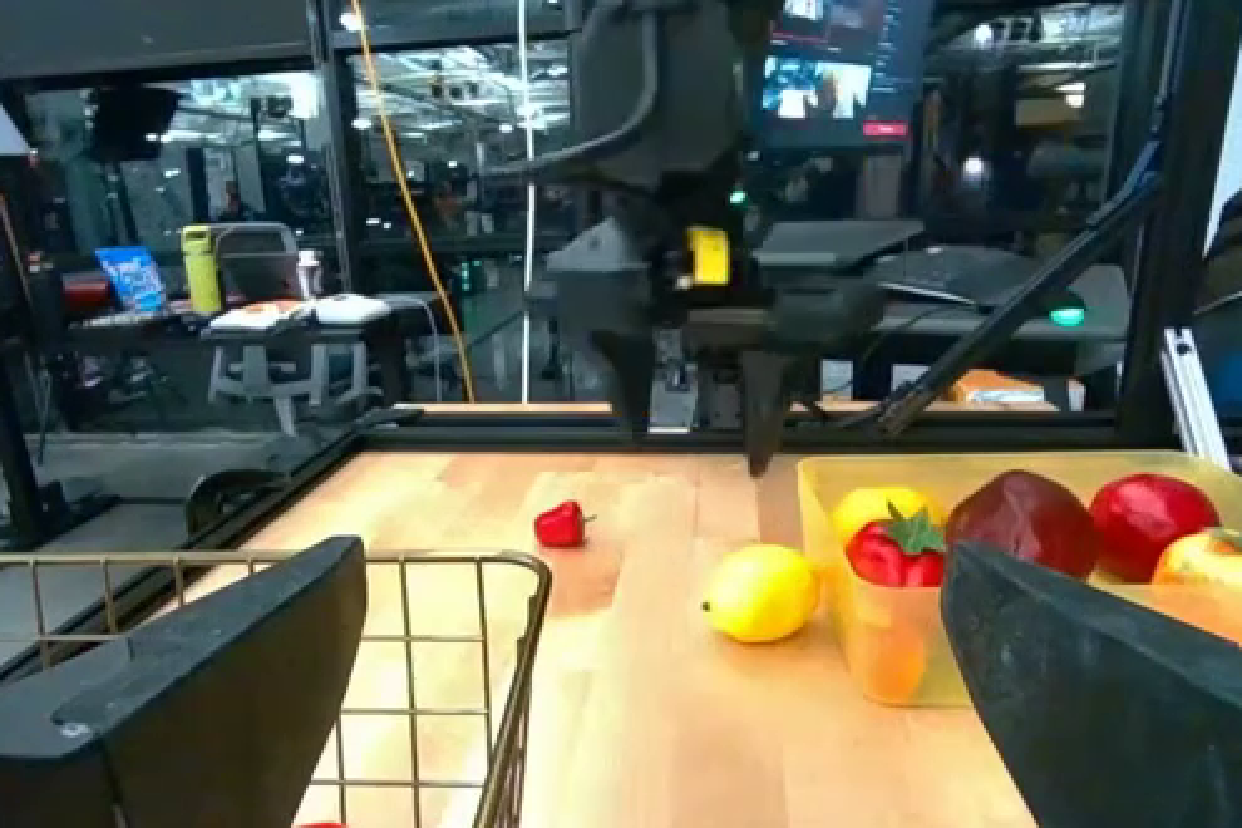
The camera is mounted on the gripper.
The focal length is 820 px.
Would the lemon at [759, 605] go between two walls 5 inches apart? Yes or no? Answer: Yes
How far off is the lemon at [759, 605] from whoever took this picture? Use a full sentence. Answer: From where the picture was taken, the lemon at [759, 605] is about 17.4 inches away.
